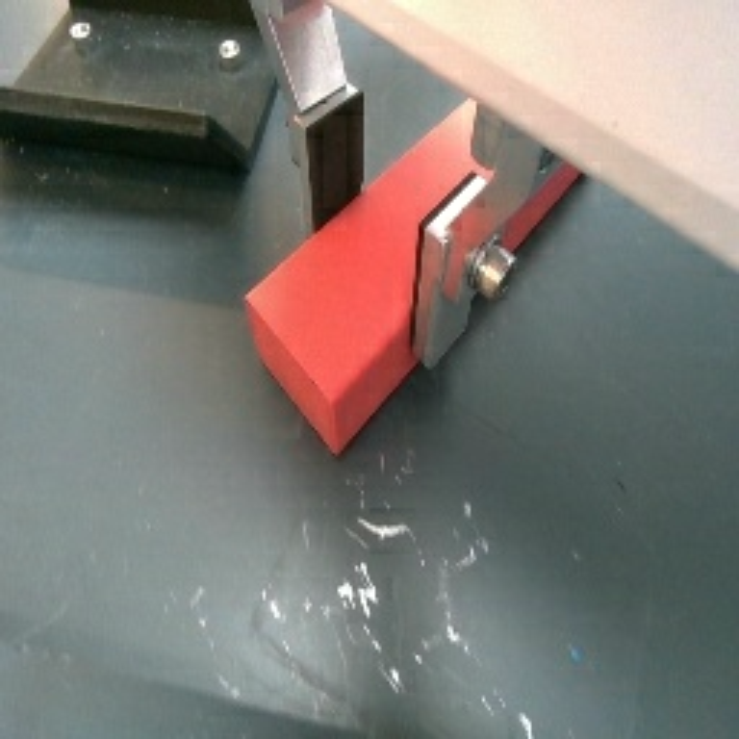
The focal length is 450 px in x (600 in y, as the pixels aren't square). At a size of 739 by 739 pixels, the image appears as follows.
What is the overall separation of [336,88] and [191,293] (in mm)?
78

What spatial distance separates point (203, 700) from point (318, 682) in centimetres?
2.9

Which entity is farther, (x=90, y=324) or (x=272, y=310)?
(x=90, y=324)

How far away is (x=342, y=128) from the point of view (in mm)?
133

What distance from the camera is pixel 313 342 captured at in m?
0.125

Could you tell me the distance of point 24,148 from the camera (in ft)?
0.656

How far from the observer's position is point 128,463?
140mm

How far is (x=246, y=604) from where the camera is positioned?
0.124 m

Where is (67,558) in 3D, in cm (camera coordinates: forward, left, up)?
(12.9, 8.5, -4.1)

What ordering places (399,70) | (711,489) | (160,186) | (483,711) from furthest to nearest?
(399,70) > (160,186) > (711,489) > (483,711)

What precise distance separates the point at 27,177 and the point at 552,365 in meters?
0.222

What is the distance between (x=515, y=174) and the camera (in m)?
0.096

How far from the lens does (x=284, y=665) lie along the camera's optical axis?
118 millimetres

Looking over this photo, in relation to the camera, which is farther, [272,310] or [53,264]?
[53,264]

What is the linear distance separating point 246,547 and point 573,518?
9.6 cm

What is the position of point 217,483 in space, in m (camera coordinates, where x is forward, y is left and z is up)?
(0.138, 0.044, -0.026)

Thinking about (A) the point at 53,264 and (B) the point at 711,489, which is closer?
(B) the point at 711,489

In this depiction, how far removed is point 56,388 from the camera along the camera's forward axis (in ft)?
0.496

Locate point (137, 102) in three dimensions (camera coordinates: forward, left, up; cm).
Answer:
(20.2, 10.2, 9.1)

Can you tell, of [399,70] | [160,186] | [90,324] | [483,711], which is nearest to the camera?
[483,711]

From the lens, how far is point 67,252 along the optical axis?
17.5 centimetres

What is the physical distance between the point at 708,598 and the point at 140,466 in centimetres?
16.8

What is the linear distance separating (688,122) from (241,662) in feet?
0.409
